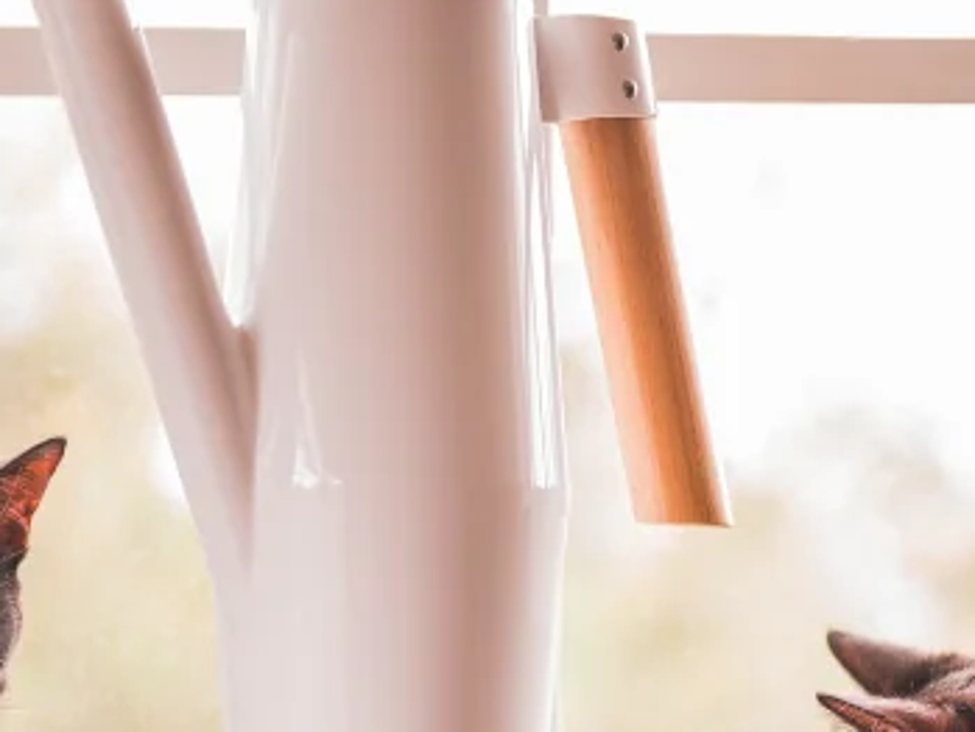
<question>Actual length of the wooden handle, please.</question>
<answer>5 inches.</answer>
<question>Set the gripper width for the wooden handle: how wide is it?</question>
<answer>1 inch.</answer>
<question>Checking: how far is the white ceramic watering can from my camera right now?</question>
<answer>33 inches.</answer>
